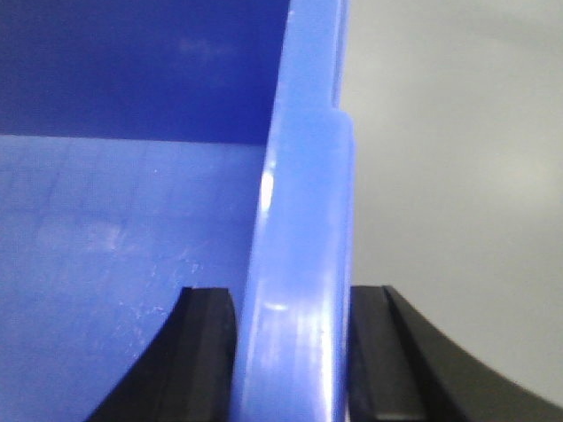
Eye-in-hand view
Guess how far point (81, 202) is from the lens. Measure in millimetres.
approximately 305 millimetres

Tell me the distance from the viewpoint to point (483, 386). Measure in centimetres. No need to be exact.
approximately 7 centimetres

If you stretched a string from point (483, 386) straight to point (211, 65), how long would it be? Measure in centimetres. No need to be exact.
approximately 21 centimetres

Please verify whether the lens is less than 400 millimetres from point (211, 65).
yes

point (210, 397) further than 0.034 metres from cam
yes

